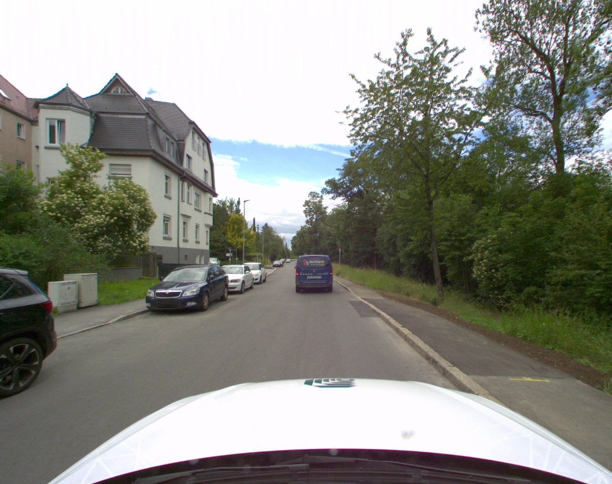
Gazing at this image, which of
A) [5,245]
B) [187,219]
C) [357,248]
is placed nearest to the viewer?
[5,245]

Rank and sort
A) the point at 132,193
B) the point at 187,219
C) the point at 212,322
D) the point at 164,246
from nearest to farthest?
the point at 212,322, the point at 132,193, the point at 164,246, the point at 187,219

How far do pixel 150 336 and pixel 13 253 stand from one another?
6737 mm

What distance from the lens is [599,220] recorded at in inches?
429

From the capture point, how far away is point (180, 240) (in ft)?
93.9

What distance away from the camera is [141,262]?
2191 cm

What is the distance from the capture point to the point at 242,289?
15.2 meters

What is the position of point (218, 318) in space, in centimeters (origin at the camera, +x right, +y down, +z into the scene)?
(-234, 206, 843)

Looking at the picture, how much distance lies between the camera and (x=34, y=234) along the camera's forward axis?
41.1 feet

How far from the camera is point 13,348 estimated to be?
387 centimetres

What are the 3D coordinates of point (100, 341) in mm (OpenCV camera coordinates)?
(-3964, 1924, 6149)

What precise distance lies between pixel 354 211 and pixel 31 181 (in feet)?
142

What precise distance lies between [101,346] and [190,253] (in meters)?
26.1

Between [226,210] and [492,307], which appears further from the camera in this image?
[226,210]

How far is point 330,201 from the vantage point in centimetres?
4953

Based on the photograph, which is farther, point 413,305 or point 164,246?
point 164,246

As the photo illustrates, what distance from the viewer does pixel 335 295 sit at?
1362 centimetres

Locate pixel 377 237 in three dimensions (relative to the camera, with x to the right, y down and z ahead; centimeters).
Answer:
(915, -57, 3837)

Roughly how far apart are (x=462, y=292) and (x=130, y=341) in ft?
70.6

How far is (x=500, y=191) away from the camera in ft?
77.4

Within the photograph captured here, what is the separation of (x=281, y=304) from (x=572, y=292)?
38.5 feet

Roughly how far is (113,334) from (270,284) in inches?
555

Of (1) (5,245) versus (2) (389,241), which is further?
(2) (389,241)
